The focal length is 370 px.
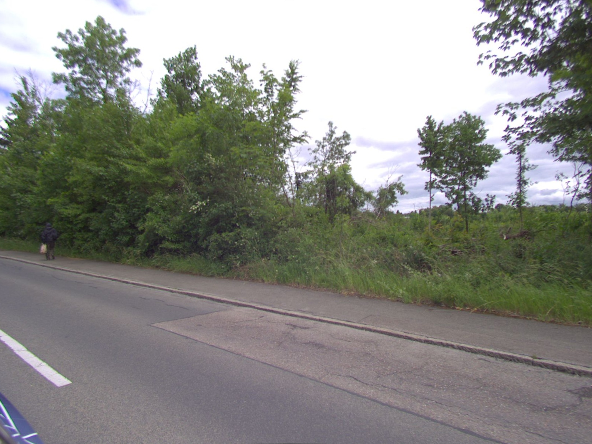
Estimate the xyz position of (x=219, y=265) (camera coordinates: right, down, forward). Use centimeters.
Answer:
(-229, 126, 1104)

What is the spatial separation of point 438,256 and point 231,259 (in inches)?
225

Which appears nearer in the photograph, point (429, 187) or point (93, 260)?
point (93, 260)

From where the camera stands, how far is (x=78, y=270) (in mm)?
13758

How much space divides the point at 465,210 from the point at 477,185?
7.36ft

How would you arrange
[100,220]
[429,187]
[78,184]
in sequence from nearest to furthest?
[100,220] → [78,184] → [429,187]

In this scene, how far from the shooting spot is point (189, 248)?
504 inches

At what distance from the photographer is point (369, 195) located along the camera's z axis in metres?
21.7

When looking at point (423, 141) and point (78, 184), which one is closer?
point (78, 184)

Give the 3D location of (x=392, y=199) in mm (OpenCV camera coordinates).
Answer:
(9288, -2054, 35741)

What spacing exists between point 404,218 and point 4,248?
33.0 m

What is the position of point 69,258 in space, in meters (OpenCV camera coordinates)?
(-11.42, 1.81, 18.47)

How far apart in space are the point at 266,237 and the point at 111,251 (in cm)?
795

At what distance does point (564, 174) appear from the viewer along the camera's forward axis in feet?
34.6

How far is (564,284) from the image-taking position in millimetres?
6355

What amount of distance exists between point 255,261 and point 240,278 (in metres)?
0.69

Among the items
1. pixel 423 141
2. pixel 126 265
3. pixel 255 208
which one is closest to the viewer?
pixel 255 208

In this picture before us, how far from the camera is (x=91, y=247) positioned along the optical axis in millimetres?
16784

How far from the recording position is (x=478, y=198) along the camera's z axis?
24900mm

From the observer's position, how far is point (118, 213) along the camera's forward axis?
15.0 metres

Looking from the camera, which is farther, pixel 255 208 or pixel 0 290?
pixel 255 208

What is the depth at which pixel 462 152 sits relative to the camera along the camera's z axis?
78.1ft

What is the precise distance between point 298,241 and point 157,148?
7436 mm
